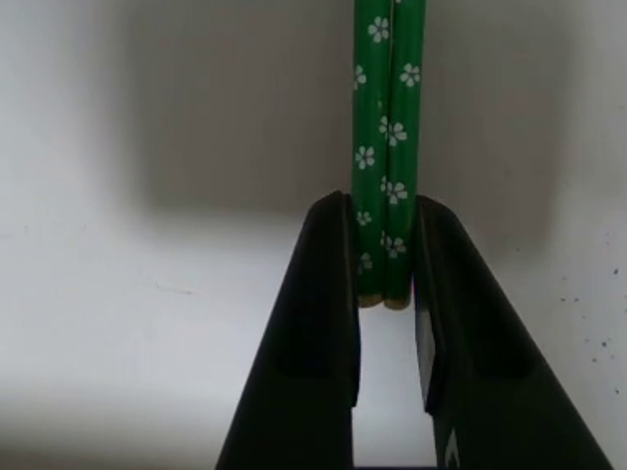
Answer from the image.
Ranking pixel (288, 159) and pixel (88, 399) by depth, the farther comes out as pixel (88, 399).
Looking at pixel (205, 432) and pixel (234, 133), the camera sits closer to pixel (234, 133).
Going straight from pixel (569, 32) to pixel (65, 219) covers 13 cm.
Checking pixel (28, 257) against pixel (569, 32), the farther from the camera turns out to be pixel (28, 257).
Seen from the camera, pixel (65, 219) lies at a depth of 14 cm.
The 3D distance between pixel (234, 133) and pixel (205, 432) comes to 9 cm.
